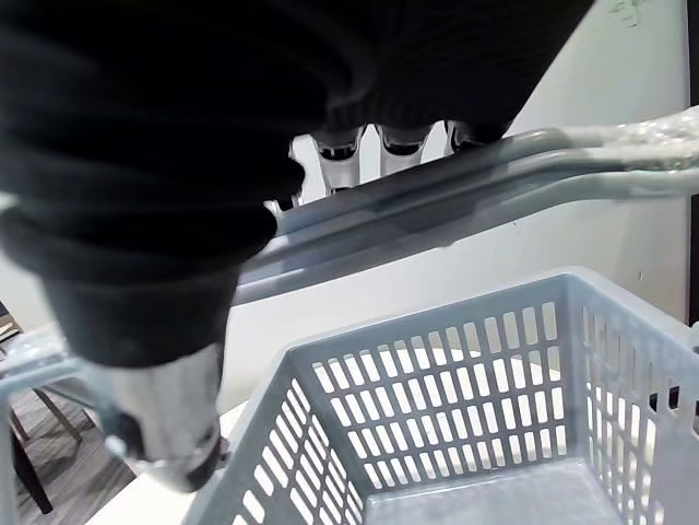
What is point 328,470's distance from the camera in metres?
0.301

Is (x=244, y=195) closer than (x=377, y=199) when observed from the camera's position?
Yes

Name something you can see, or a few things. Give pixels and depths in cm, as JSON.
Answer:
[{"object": "metal handle", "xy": [458, 185], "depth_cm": 8.2}]

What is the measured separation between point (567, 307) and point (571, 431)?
0.126m

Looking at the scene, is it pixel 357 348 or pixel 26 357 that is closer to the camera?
pixel 26 357

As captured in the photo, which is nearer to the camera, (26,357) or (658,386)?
(26,357)

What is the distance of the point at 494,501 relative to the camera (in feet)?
0.991

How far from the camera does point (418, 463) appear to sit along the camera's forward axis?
324 mm

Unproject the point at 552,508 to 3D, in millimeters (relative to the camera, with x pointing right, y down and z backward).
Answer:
(179, 198, -281)

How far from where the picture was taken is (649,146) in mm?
72

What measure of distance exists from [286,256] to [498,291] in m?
0.228

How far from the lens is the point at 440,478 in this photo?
32.8 cm

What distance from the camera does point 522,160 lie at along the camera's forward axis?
0.077 meters

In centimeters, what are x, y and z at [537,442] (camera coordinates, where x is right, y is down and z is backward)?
(18.4, 15.7, -31.2)

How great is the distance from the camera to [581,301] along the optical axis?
0.816 ft

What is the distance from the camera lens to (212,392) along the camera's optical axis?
0.274 feet

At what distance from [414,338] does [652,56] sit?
58.2 centimetres

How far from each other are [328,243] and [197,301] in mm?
39
